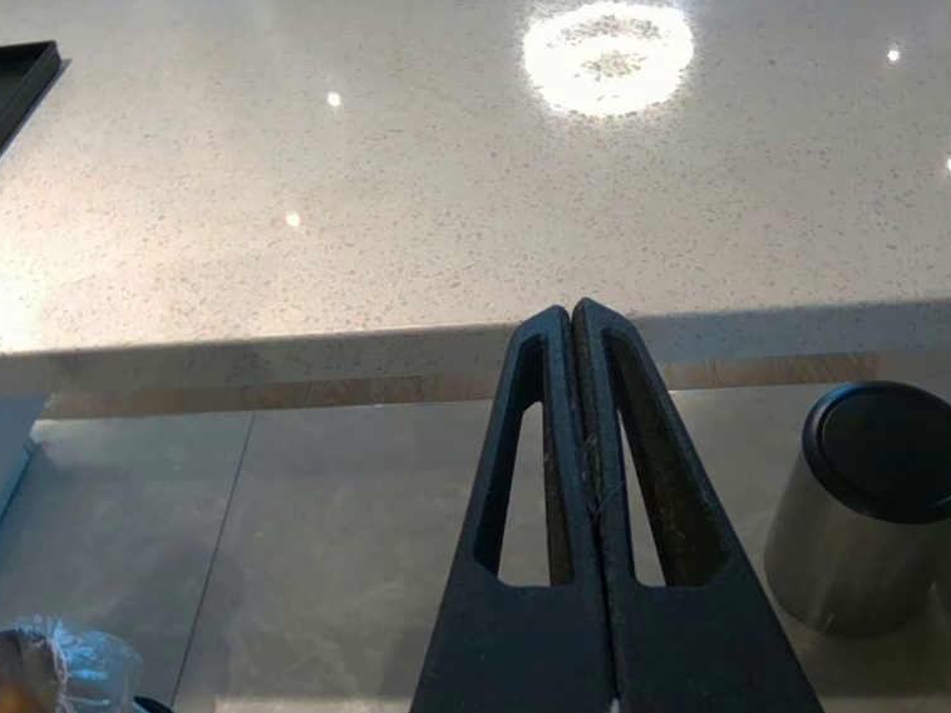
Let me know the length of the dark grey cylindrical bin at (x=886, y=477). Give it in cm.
34.9 centimeters
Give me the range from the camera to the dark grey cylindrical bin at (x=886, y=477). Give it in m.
0.908 meters
